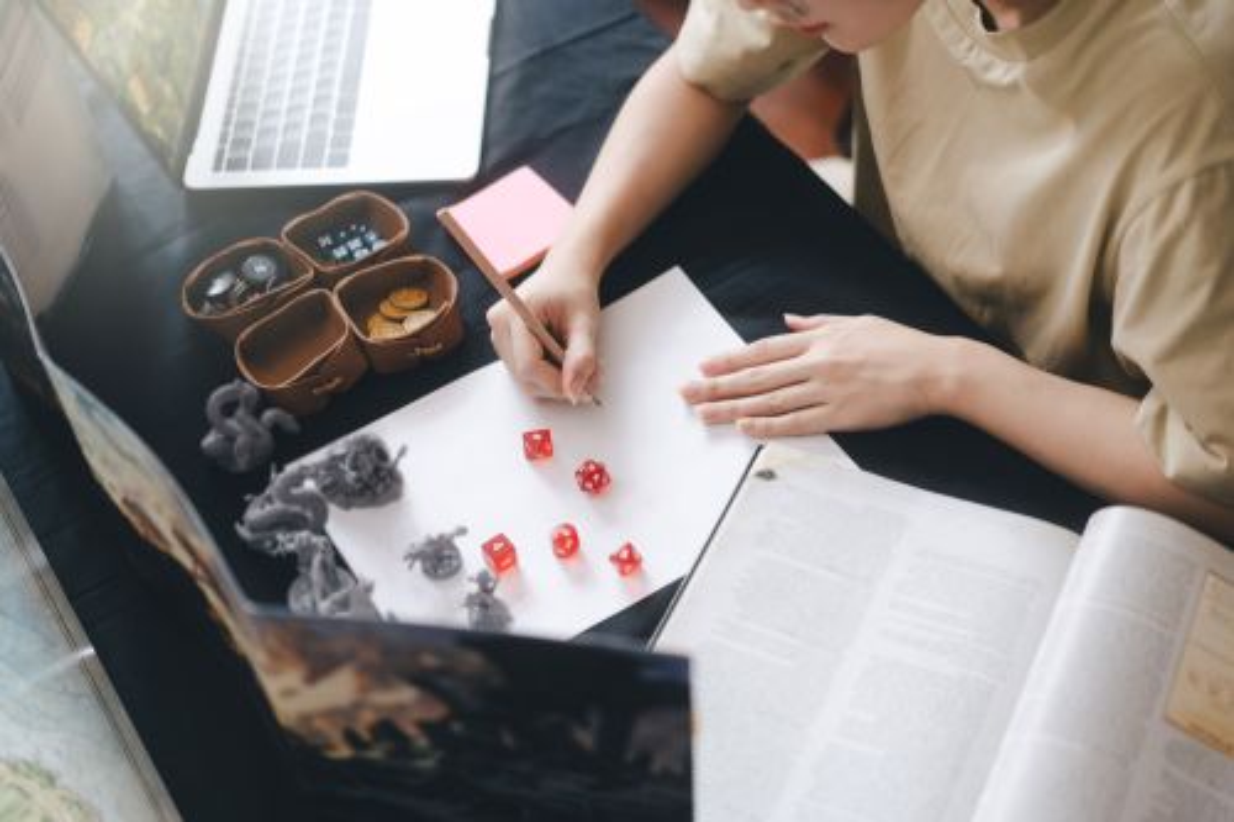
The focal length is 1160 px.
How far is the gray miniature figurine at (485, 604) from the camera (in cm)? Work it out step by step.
Opposite edges: (485, 569), (485, 631)
Physical span ≈ 4.0 cm
Span in the image = 631 - 569 = 62 px
Depth = focal length * physical span / span in the image = 1160 * 4.0 / 62 = 74.8 cm
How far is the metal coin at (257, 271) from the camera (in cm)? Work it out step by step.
Opposite edges: (240, 271), (279, 271)
Physical span ≈ 3.0 cm
Span in the image = 279 - 240 = 39 px
Depth = focal length * physical span / span in the image = 1160 * 3.0 / 39 = 89.2 cm
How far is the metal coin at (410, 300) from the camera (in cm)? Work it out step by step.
Opposite edges: (386, 299), (429, 299)
Physical span ≈ 3.3 cm
Span in the image = 429 - 386 = 43 px
Depth = focal length * physical span / span in the image = 1160 * 3.3 / 43 = 89.0 cm
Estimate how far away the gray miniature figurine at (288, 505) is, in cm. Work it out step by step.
Opposite edges: (236, 523), (327, 523)
Physical span ≈ 6.1 cm
Span in the image = 327 - 236 = 91 px
Depth = focal length * physical span / span in the image = 1160 * 6.1 / 91 = 77.8 cm
